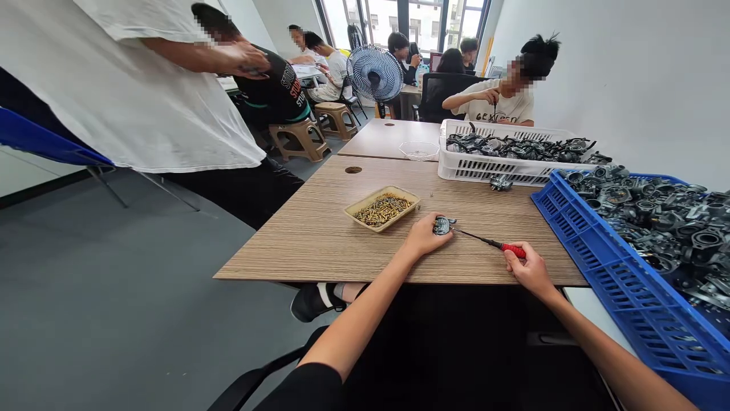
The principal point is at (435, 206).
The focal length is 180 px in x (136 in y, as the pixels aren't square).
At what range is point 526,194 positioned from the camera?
0.681 metres

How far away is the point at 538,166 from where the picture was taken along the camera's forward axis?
0.606 meters

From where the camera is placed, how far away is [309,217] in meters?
0.483

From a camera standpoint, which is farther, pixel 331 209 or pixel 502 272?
pixel 331 209

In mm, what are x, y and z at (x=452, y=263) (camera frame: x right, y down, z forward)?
(39, 172, 411)

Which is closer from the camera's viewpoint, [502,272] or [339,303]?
[502,272]

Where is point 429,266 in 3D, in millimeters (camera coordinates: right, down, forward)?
(-14, 178, 401)

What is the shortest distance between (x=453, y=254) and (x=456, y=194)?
31.2 centimetres

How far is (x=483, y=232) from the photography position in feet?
1.617

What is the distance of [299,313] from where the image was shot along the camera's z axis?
0.430 meters

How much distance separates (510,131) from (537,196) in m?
0.530

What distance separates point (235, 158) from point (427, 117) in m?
1.498

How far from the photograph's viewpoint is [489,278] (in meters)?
0.395

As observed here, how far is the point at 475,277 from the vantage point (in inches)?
15.47

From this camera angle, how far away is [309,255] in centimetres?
39.8

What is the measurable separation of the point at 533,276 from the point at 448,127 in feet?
2.686

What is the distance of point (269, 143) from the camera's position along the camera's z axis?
188.6 cm

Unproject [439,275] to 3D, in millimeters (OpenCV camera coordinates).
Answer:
(9, 197, 388)

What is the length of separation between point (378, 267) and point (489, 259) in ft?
0.833

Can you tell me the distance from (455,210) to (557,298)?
0.351 metres
